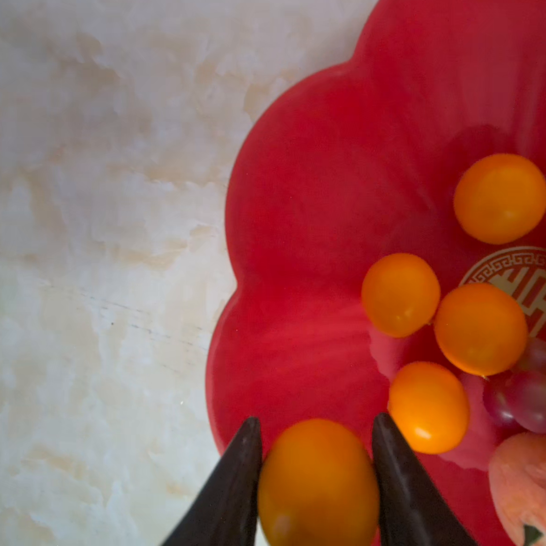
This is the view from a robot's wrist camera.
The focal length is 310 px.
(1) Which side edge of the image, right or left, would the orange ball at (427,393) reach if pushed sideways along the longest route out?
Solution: left
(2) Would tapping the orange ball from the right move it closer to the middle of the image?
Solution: yes
